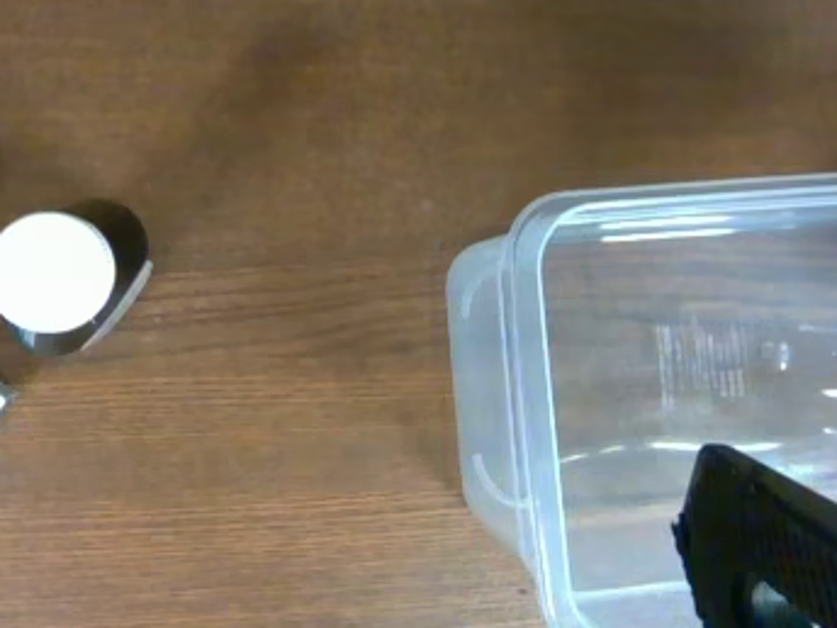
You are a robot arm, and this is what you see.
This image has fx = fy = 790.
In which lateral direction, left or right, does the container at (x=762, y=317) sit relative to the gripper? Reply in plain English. From the hand's current position, the container at (x=762, y=317) is to the right.
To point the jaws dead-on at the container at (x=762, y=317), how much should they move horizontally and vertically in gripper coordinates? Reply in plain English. The in-plane displacement from the gripper axis to the container at (x=762, y=317) amounts to 19.7 centimeters right and 11.9 centimeters down.
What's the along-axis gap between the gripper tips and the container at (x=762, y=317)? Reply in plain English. Along where the gripper points, the separation between its tips and the container at (x=762, y=317) is 21.6 centimeters.
